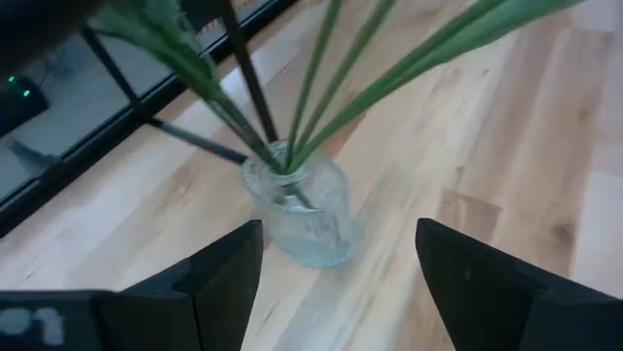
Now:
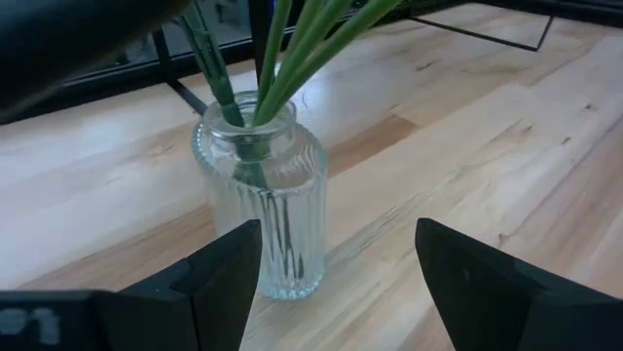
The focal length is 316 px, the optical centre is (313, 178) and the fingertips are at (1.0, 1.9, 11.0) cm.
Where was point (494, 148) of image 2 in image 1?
[436, 97]
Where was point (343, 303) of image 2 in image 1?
[375, 253]
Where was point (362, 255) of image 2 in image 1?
[375, 215]
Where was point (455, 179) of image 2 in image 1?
[418, 133]
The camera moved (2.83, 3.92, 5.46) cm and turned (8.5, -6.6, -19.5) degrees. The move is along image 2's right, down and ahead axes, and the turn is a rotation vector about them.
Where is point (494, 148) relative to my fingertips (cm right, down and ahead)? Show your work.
Same point in image 1: (436, 97)
Lens distortion: small
Without the rotation = (436, 97) rotated by (-8.5, 6.6, 19.5) degrees = (490, 195)
Disparity in y = 195 - 148 = 47 px
Pixels from centre = 195 - 178 = 17 px
Depth = (focal length * move down - pixels from centre * move ahead) / disparity = (316 * 3.92 - 17 * 5.46) / 47 = (1238.72 - 92.82) / 47 = 1145.9 / 47 = 24.4 cm
Right of the camera = (x - centre x) * depth / focal length = (494 - 313) * 24.4 / 316 = 14.0 cm
Down from the camera = (y - centre y) * depth / focal length = (148 - 178) * 24.4 / 316 = -2.3 cm
Offset = (right, down, depth) - fingertips = (14.0, -2.3, 24.4) - (1.0, 1.9, 11.0) = (13.0, -4.2, 13.4) cm
Is that point where the fingertips would close? no
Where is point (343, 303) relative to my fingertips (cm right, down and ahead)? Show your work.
Same point in image 1: (375, 253)
Lens distortion: small
Without the rotation = (375, 253) rotated by (-8.5, 6.6, 19.5) degrees = (378, 331)
Disparity in x = 378 - 343 = 35 px
Pixels from centre = 378 - 313 = 65 px
Depth = (focal length * move right - pixels from centre * move ahead) / disparity = (316 * 2.83 - 65 * 5.46) / 35 = (894.28 - 354.9) / 35 = 539.38 / 35 = 15.4 cm
Right of the camera = (x - centre x) * depth / focal length = (343 - 313) * 15.4 / 316 = 1.5 cm
Down from the camera = (y - centre y) * depth / focal length = (303 - 178) * 15.4 / 316 = 6.1 cm
Offset = (right, down, depth) - fingertips = (1.5, 6.1, 15.4) - (1.0, 1.9, 11.0) = (0.5, 4.2, 4.4) cm
Is that point where the fingertips would close? no
